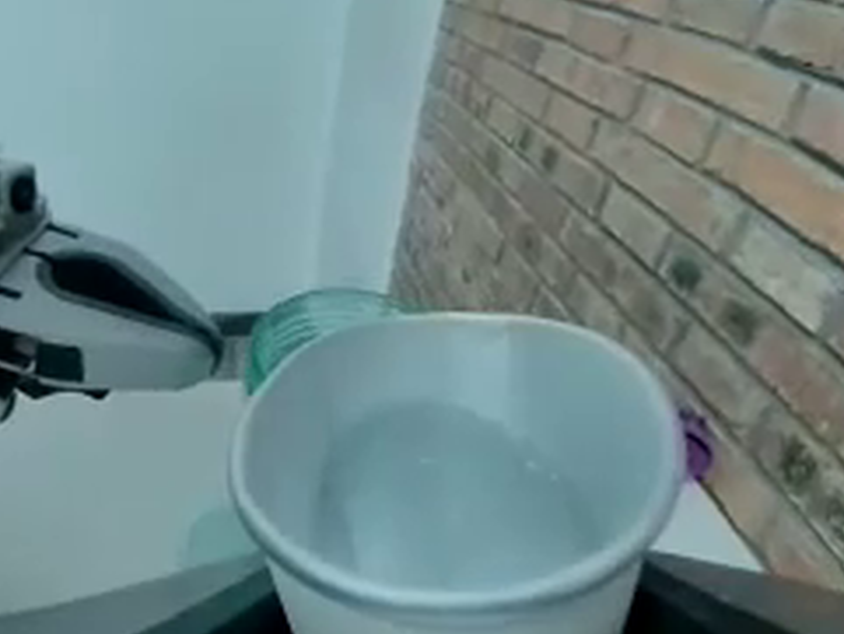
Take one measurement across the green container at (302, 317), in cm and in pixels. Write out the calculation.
Actual span ≈ 4.4 cm
Edge pixels: (246, 359), (372, 291)
Span in the image = sqrt((372 - 246)^2 + (359 - 291)^2) = 143 px
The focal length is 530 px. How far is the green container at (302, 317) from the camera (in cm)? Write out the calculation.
Distance from the camera = focal length * actual span / span in the image = 530 * 4.4 / 143 = 16.3 cm
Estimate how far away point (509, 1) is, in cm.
79.5
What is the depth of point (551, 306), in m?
0.692
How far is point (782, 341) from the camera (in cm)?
38.1
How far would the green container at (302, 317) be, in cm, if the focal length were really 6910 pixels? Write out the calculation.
Distance from the camera = focal length * actual span / span in the image = 6910 * 4.4 / 143 = 212.6 cm
